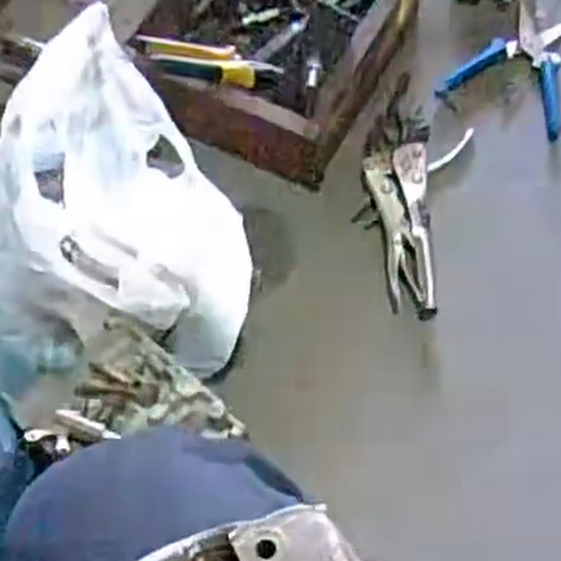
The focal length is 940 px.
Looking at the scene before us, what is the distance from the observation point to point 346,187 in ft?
2.94

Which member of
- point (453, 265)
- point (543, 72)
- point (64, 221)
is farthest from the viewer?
point (543, 72)

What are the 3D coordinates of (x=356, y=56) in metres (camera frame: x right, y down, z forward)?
(0.073, -0.213, 0.904)

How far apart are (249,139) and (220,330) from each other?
0.632ft

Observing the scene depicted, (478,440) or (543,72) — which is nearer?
(478,440)

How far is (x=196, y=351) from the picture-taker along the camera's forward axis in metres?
0.79

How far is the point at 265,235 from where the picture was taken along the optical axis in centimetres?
88.7

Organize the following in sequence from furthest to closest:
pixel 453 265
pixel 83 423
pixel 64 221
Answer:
pixel 453 265 > pixel 64 221 > pixel 83 423

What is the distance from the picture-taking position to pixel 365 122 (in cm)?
92.5

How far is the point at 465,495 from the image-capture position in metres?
0.81

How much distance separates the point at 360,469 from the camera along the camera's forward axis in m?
0.84

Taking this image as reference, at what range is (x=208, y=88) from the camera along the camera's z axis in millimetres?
866

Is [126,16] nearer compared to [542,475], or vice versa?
[542,475]

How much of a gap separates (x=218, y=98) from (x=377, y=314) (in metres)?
0.24

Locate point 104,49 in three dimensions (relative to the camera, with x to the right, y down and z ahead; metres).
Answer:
(-0.138, -0.181, 0.766)

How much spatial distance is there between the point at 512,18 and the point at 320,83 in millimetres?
259

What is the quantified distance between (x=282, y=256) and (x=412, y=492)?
9.81 inches

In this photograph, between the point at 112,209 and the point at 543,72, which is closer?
the point at 112,209

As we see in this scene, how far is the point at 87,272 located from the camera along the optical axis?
2.413ft

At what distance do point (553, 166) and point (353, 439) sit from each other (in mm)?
336

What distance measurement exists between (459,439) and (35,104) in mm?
454

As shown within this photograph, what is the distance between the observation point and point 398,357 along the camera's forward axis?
850 mm

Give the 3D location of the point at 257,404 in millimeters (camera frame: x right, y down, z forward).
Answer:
(-21, 114, 863)
